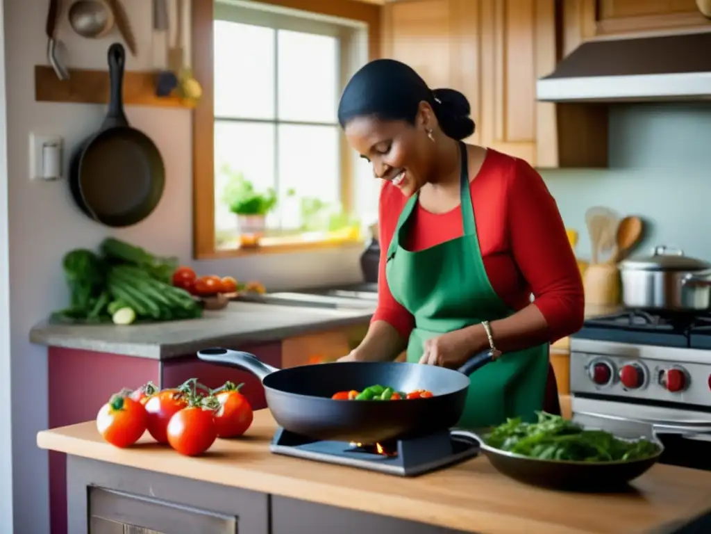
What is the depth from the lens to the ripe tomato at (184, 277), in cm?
368.8
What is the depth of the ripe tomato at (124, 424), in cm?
189.5
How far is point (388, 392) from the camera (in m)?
1.77
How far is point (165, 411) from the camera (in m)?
1.92
